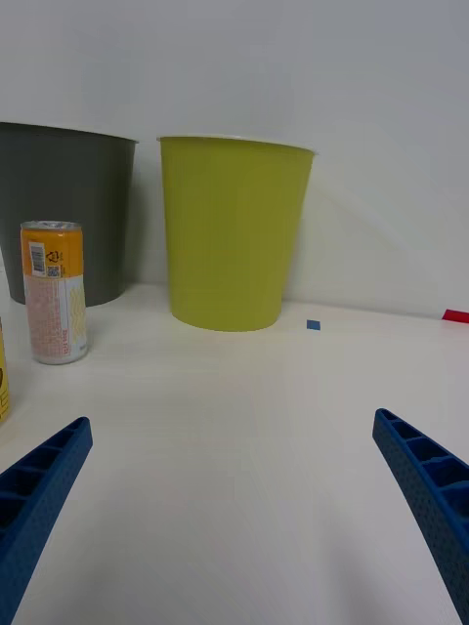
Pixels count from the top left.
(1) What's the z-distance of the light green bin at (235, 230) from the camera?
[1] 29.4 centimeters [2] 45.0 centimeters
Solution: 2
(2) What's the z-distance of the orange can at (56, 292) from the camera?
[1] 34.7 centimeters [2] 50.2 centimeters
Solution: 1
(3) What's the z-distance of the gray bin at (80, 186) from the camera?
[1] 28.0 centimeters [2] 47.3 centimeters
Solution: 2
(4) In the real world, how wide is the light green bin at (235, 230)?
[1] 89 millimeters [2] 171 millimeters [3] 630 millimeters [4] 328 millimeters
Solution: 2
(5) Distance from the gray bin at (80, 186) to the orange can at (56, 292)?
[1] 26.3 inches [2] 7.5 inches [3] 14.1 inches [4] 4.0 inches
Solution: 2
